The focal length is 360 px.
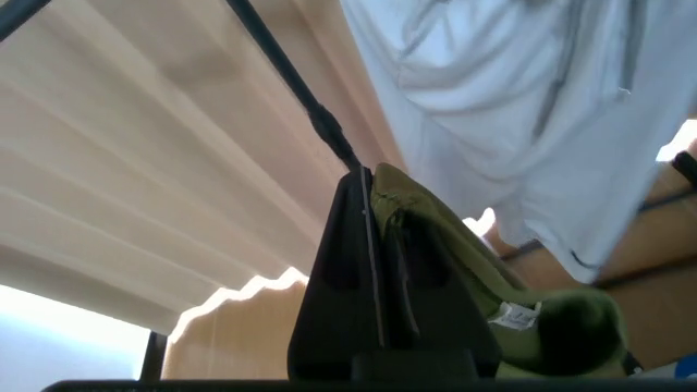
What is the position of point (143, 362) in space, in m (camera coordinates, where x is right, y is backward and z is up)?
(-0.827, -1.451, -0.674)

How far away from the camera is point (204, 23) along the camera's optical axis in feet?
2.019

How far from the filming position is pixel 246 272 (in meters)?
1.364

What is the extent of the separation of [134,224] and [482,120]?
3.178 ft

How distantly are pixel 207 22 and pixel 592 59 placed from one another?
1.893 feet

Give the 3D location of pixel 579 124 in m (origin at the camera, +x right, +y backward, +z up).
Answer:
(0.275, -0.408, 0.086)

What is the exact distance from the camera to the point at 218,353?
1.456m

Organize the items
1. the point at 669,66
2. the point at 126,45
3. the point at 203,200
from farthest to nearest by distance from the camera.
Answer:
the point at 203,200 > the point at 126,45 > the point at 669,66

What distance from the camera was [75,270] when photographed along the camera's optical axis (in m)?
1.139

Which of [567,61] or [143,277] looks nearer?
[567,61]

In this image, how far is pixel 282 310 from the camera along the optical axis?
141.3 centimetres

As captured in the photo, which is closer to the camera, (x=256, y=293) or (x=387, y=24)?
(x=387, y=24)

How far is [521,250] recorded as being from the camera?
1.067 metres

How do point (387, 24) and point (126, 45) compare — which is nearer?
point (387, 24)

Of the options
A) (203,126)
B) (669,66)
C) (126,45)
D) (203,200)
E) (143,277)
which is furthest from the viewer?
(143,277)

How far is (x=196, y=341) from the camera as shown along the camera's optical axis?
5.035 feet

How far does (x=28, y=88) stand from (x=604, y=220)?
1.032 meters

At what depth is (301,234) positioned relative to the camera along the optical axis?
1.210m

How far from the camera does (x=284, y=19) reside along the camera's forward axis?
0.631 metres

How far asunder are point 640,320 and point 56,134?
1.407 metres

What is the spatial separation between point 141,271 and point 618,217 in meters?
1.333

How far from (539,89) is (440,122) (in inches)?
7.34

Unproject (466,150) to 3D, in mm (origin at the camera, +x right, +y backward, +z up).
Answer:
(222, -642, 86)
